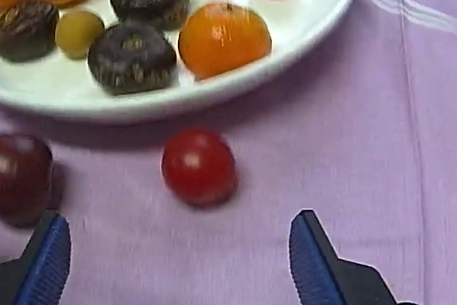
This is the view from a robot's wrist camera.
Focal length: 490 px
Suppose the right side of the image were blacked out. Would the dark wrinkled fruit at x=131, y=59 be hidden?
[A] yes
[B] no
[B] no
If this photo were printed on thin paper and viewed from the back against a light, which side would the dark wrinkled fruit at x=131, y=59 be on, right or left?
[A] left
[B] right
[B] right
